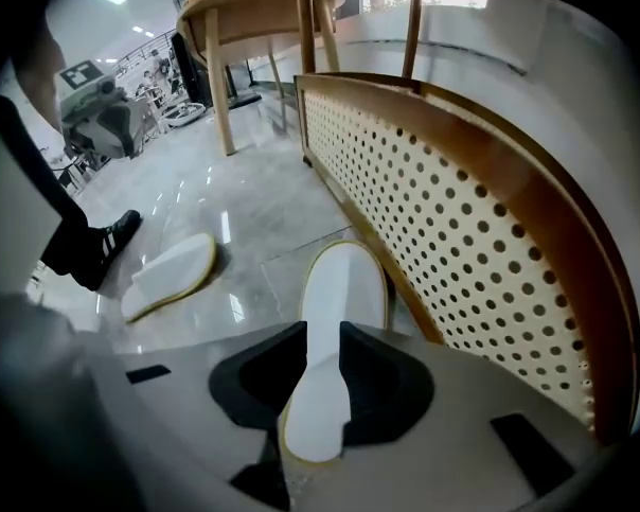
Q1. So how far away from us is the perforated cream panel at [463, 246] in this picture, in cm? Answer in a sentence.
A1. The perforated cream panel at [463, 246] has a depth from the camera of 7.3 centimeters.

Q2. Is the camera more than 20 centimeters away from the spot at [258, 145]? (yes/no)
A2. Yes.

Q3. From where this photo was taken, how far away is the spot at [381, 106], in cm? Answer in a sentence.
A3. Relative to the camera, the spot at [381, 106] sits at a depth of 8.1 centimeters.

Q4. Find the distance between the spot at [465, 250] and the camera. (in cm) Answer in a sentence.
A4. In this image, the depth of the spot at [465, 250] is roughly 7.2 centimeters.

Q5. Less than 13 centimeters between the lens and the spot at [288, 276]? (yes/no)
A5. No.

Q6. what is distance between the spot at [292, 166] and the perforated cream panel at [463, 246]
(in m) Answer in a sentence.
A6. The spot at [292, 166] and the perforated cream panel at [463, 246] sit about 0.371 meters from each other.

